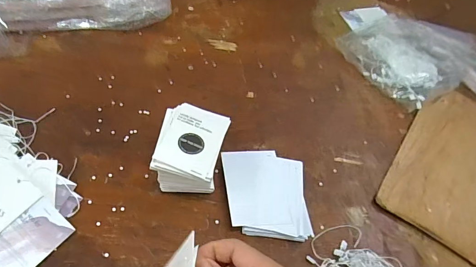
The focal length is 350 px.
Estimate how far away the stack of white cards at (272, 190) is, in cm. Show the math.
Edges: (221, 153), (313, 235)
Physical size ≈ 14.8 cm
Size in pixels = √((313 − 221)² + (235 − 153)²) = 123 px
Depth = focal length × physical size / size in pixels = 350 × 14.8 / 123 = 42.1 cm
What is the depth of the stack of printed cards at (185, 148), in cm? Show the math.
Edges: (189, 103), (167, 192)
Physical size ≈ 11.0 cm
Size in pixels = √((189 − 167)² + (192 − 103)²) = 92 px
Depth = focal length × physical size / size in pixels = 350 × 11.0 / 92 = 41.8 cm
